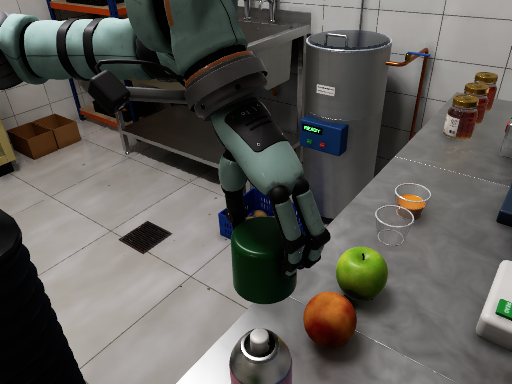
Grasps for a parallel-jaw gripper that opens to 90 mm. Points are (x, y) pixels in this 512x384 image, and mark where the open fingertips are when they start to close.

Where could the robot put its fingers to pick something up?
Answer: [[299, 316], [361, 326]]

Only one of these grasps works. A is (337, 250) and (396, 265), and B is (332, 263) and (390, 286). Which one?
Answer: B

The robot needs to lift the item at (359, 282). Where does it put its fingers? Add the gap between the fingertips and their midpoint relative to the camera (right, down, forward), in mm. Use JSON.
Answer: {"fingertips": [[330, 268], [393, 279]], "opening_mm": 90, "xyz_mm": [154, 120, 606]}

